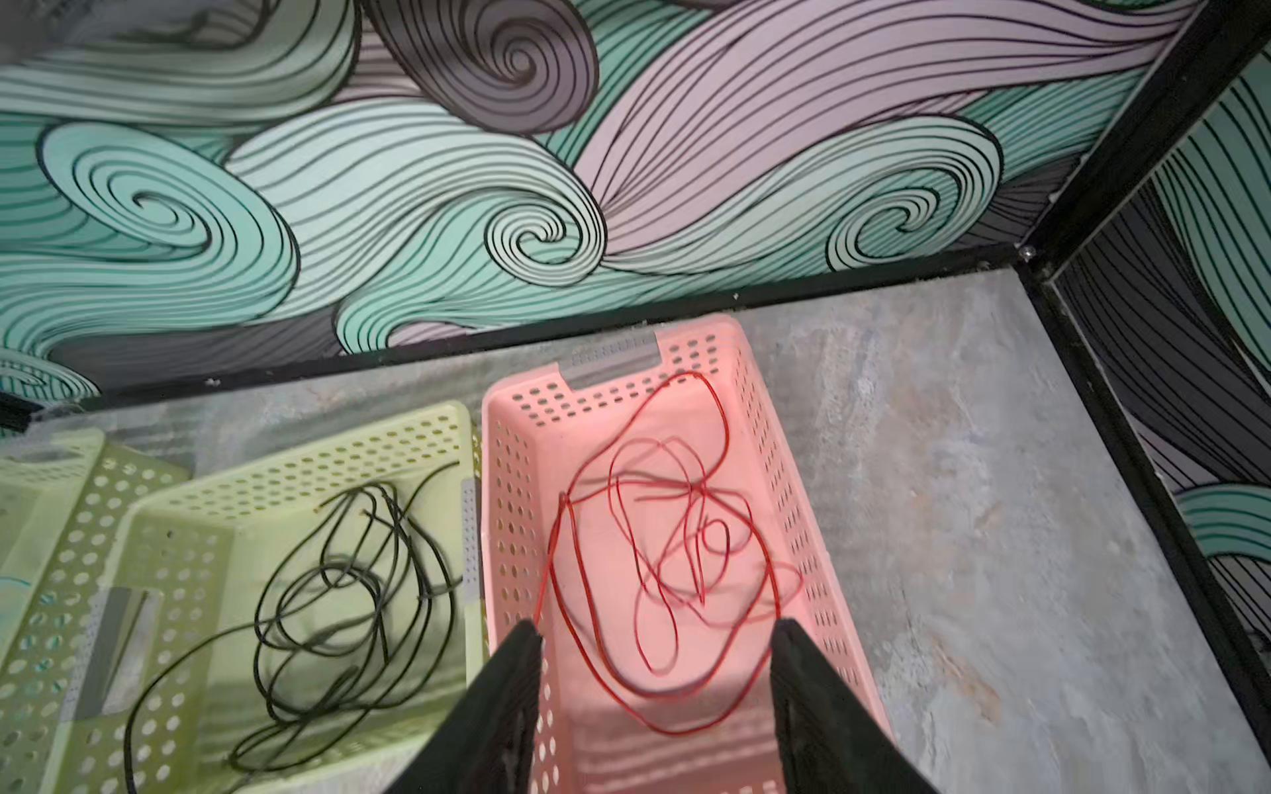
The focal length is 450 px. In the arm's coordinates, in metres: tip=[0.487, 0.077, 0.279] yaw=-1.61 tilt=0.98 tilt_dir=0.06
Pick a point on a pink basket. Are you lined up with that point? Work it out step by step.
Pink basket: at (819, 564)
Spot straight below the gripper: (700, 655)
Error right in the image ≈ 0.078 m
Error up in the image ≈ 0.046 m
Image right, in the arm's axes = (cos(yaw), sin(yaw)) = (cos(-1.61), sin(-1.61)) = (-0.039, -0.999)
Image up, in the arm's axes = (-sin(yaw), cos(yaw)) = (0.999, -0.039)
Move = error right × image right + error up × image up = 0.078 × (-0.039, -0.999) + 0.046 × (0.999, -0.039) = (0.043, -0.080) m
New position = tip + move = (0.487, 0.077) + (0.043, -0.080) = (0.530, -0.003) m
Distance to move = √(0.043² + (-0.080)²) = 0.091 m
Lined up (within 0.02 m)? 0.091 ≥ 0.02, so no
